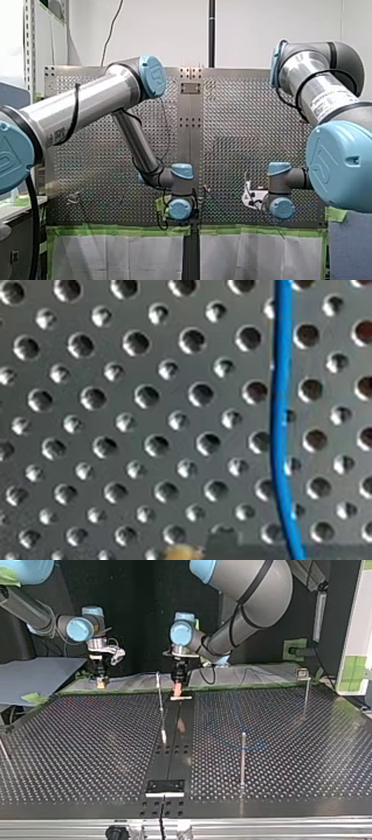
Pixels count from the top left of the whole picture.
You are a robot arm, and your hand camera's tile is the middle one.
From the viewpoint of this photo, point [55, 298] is 0.259 meters away.
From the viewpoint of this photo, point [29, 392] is 0.277 meters away.
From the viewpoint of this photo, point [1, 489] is 0.298 meters away.
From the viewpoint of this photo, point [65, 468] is 0.287 meters away.
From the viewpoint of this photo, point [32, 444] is 0.286 meters away.
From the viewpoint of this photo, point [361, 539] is 0.271 meters away.
